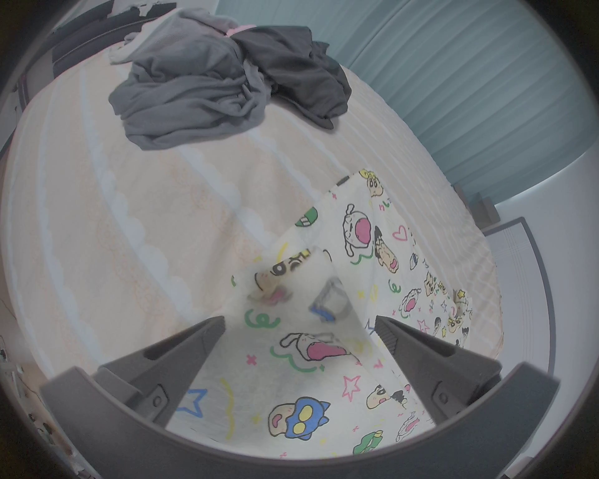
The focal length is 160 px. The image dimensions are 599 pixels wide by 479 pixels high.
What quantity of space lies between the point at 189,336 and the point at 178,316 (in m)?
0.040

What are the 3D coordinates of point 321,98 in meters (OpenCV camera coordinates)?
(0.033, -0.203, 0.185)

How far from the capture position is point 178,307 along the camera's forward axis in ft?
0.284

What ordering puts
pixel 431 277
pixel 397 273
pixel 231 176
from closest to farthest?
pixel 231 176, pixel 397 273, pixel 431 277

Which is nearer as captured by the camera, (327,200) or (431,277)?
(327,200)

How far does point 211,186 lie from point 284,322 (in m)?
0.121

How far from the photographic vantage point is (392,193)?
26.3cm

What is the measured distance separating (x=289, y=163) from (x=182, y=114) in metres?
0.119

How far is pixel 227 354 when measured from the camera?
75mm

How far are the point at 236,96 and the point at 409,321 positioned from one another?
35.8 cm

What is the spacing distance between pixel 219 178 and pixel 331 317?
0.478 feet

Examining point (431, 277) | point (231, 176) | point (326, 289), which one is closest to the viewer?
point (326, 289)

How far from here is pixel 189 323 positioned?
0.086m

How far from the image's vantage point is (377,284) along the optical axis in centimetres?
16.4

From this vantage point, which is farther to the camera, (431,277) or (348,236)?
(431,277)

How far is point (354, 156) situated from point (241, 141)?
0.603ft

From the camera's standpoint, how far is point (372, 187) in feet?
0.678

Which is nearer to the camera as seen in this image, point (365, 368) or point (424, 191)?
point (365, 368)

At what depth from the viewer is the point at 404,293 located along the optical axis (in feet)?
0.602

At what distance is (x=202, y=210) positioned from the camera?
11.4 centimetres

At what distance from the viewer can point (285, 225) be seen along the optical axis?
0.142 metres

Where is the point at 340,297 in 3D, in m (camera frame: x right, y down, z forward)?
(0.031, 0.042, 0.113)

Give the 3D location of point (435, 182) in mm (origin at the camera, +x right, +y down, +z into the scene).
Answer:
(572, -240, 527)
